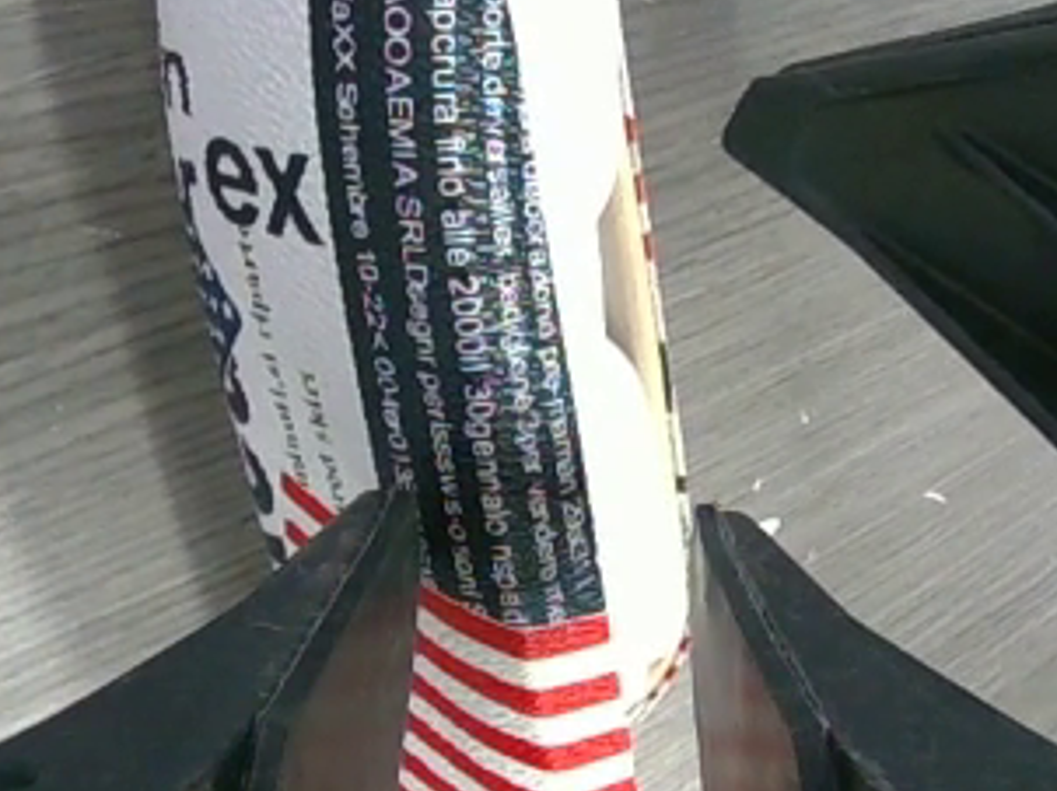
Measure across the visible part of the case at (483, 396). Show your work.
True span ≈ 5.3 cm
Opposite edges: (237, 427), (668, 373)
Span in the image = √((668 − 237)² + (427 − 373)²) = 434 px
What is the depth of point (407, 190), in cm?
13.6
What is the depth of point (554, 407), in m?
0.144
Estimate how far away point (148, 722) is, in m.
0.083
